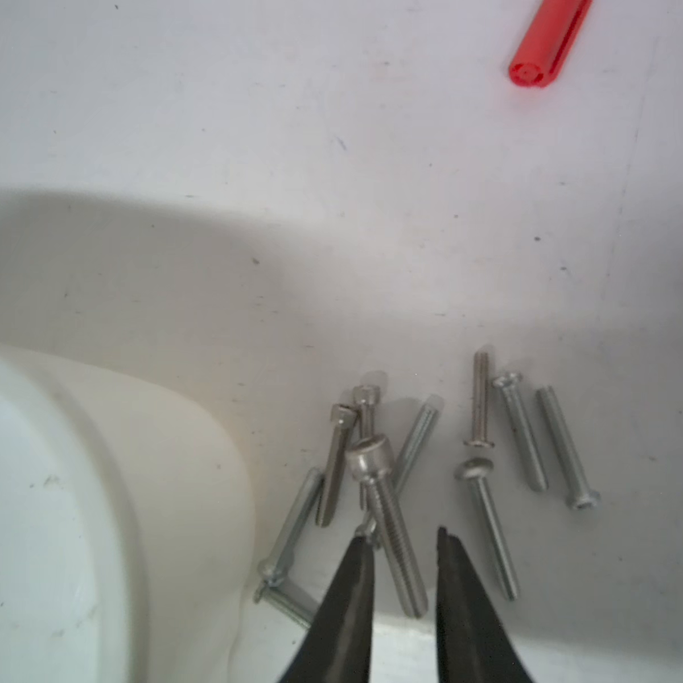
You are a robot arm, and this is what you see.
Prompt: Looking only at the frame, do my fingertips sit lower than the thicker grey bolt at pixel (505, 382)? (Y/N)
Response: Y

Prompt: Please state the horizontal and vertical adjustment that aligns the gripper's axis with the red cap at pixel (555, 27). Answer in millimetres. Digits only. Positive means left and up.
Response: (-48, 116)

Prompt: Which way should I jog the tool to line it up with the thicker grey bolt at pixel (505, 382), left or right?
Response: right

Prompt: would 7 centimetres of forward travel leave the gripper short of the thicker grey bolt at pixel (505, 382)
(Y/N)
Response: N

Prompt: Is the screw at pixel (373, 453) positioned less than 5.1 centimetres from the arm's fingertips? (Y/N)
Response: Y

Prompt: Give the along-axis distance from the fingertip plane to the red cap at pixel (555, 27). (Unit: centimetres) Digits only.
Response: 8.4

